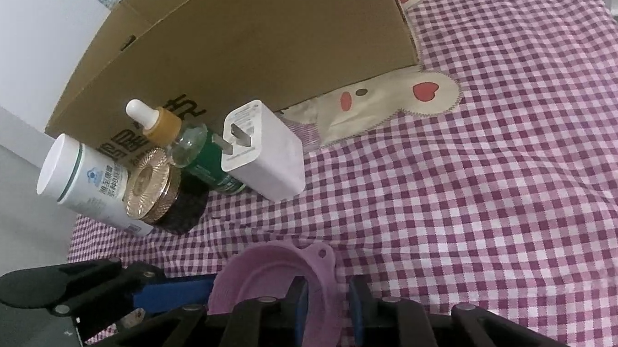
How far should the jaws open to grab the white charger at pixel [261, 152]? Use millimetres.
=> Around 63 millimetres
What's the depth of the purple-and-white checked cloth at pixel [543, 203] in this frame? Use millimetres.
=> Around 138 millimetres
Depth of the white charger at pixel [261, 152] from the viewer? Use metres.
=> Around 0.171 metres
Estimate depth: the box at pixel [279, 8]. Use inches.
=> Around 6.3 inches
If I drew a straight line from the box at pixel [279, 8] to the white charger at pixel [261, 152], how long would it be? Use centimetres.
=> Around 8.0 centimetres
